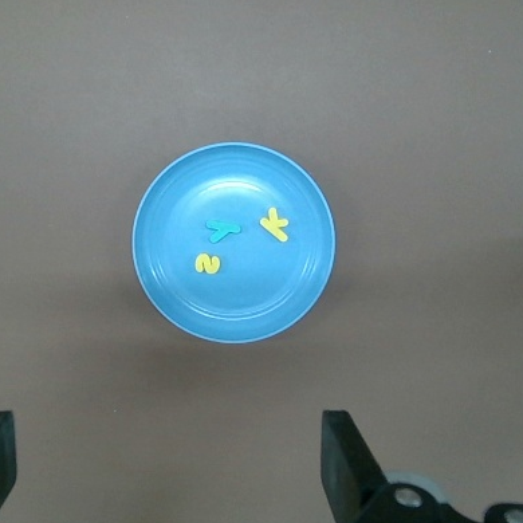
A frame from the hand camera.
Prompt: I want to know how far the blue plate near (232, 229) is from the camera. A rough figure will do. Tell me briefly.
Response: The range from the camera to the blue plate near (232, 229) is 52 cm.

Prompt: Can I get the width of the blue plate near (232, 229)? A rough figure will do. Tell me briefly.
Response: The blue plate near (232, 229) is approximately 20 cm in width.

